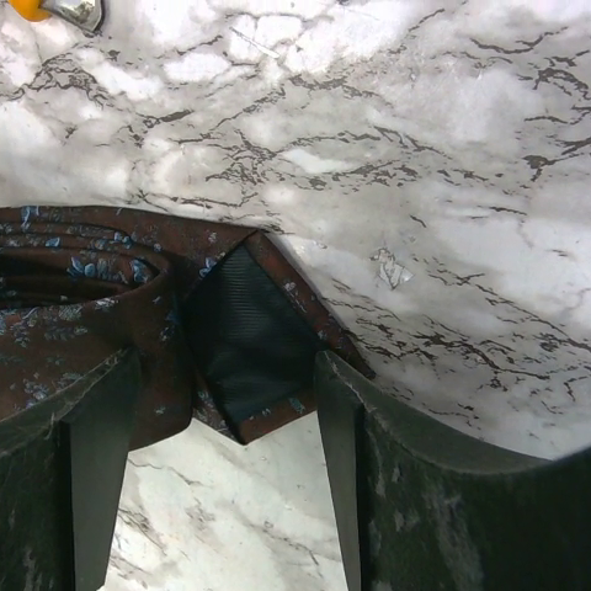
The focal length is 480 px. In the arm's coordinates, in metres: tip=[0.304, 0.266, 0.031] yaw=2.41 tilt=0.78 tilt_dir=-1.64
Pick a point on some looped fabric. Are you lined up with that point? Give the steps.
Looped fabric: pixel (240, 345)
Spot straight below the gripper: (247, 349)
Offset right in the picture ~ -0.002 m
Offset up in the picture ~ 0.001 m
Picture right, in the arm's axes = (cos(yaw), sin(yaw)) = (cos(2.41), sin(2.41)) = (-0.744, 0.668)
Picture up, in the arm's axes = (-sin(yaw), cos(yaw)) = (-0.668, -0.744)
Move = offset right * picture right + offset up * picture up = -0.002 * (-0.744, 0.668) + 0.001 * (-0.668, -0.744) = (0.001, -0.002) m
Goal = tip + move = (0.304, 0.266) + (0.001, -0.002) = (0.305, 0.264) m
Length of the move = sqrt(0.001**2 + (-0.002)**2) = 0.002 m
Lined up (within 0.02 m)? 0.002 < 0.02, so yes
